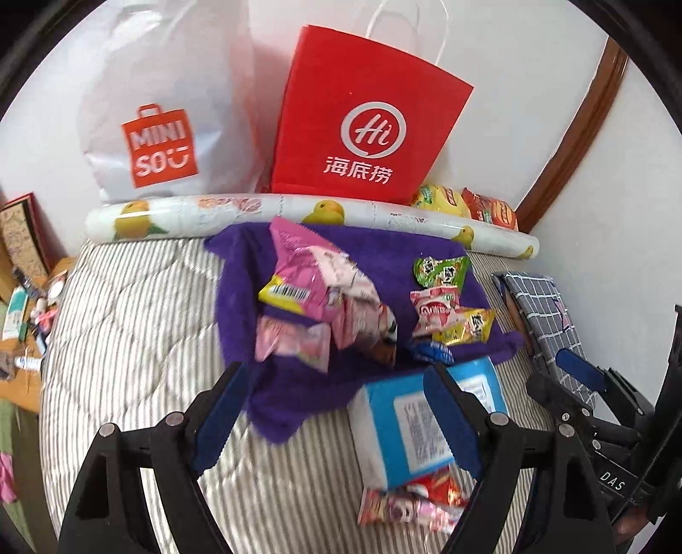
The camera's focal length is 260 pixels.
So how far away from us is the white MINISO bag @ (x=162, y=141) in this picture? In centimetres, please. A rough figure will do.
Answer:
20 cm
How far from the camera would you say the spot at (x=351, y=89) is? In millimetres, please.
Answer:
227 mm
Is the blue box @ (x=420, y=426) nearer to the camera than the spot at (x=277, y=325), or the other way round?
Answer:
the blue box @ (x=420, y=426)
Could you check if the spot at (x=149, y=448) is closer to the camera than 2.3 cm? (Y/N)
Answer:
N
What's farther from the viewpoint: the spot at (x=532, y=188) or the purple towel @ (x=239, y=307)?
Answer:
the spot at (x=532, y=188)
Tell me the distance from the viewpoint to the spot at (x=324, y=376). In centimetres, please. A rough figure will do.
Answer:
23 cm
